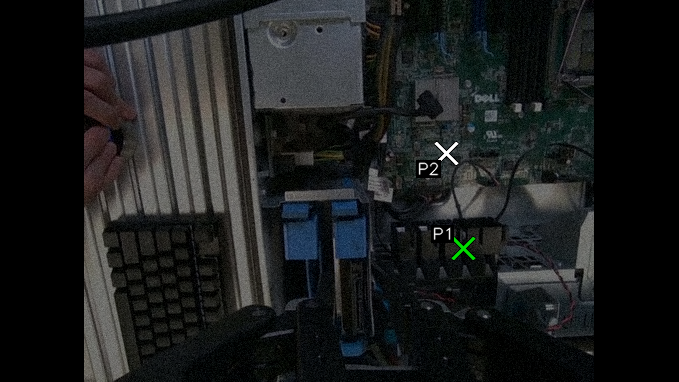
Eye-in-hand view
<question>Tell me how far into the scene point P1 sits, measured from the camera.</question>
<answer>Approx. 28.1 centimeters</answer>
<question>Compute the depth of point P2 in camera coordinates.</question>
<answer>Approx. 33.5 centimeters</answer>
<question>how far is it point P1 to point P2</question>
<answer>Approx. 10.8 centimeters</answer>
